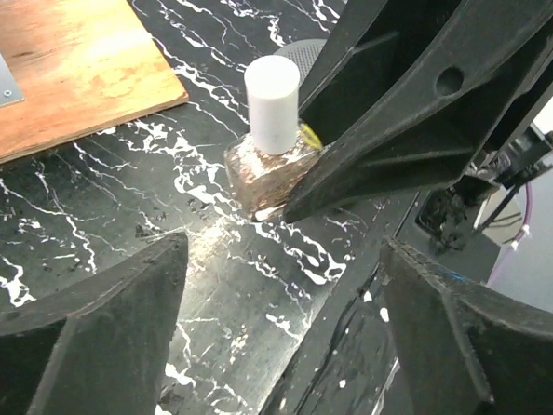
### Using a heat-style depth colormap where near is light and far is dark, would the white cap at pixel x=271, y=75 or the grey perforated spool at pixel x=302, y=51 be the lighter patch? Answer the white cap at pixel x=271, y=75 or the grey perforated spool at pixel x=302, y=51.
the white cap

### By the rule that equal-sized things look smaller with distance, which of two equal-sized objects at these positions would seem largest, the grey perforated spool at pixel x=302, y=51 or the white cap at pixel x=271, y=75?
the white cap

